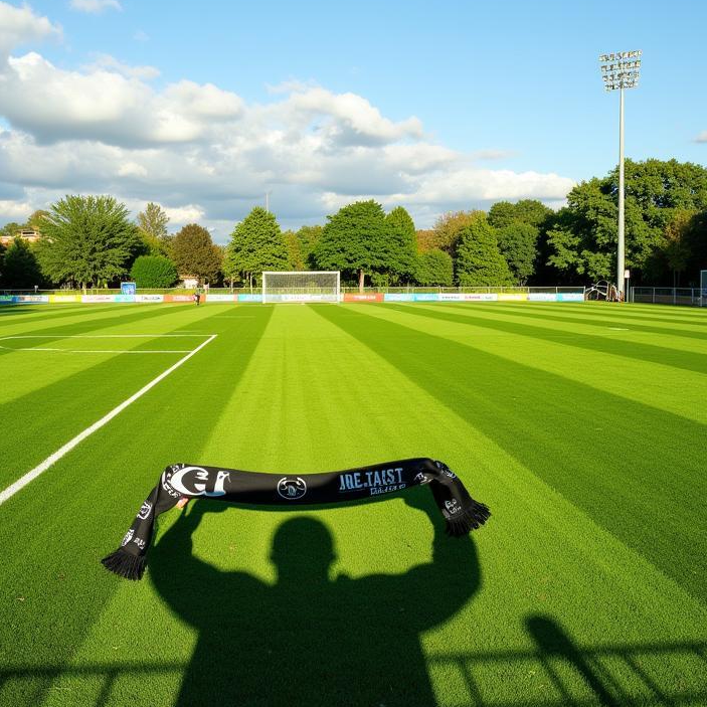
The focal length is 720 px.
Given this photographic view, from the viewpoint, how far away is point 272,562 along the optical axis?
17.1ft

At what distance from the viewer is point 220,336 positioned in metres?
25.5

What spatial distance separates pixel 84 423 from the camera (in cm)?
990

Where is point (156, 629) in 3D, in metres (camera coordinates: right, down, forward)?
(-1.17, 1.64, 4.10)

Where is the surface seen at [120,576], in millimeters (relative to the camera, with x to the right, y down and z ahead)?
(-1631, 1562, 4829)

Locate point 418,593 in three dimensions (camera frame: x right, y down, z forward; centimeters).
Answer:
(43, 159, 468)

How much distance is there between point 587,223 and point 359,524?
75.1 m

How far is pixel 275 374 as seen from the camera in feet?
50.8

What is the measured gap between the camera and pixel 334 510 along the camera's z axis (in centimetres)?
645

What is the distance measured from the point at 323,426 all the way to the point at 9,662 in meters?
6.45

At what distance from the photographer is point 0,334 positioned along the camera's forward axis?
25.9 m

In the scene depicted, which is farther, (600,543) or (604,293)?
(604,293)

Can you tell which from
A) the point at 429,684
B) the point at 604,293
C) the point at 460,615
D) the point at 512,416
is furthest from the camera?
the point at 604,293

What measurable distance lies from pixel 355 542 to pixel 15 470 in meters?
4.09

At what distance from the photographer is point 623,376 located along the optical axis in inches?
593

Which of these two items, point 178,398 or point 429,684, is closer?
point 429,684

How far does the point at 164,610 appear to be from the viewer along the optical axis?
4.36m

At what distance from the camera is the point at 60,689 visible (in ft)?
11.2

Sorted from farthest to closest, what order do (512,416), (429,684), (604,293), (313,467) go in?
(604,293) → (512,416) → (313,467) → (429,684)

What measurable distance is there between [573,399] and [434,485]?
7137 mm

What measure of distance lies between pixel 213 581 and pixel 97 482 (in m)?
2.75

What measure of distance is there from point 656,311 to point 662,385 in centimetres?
3260

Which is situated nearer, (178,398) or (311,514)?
(311,514)
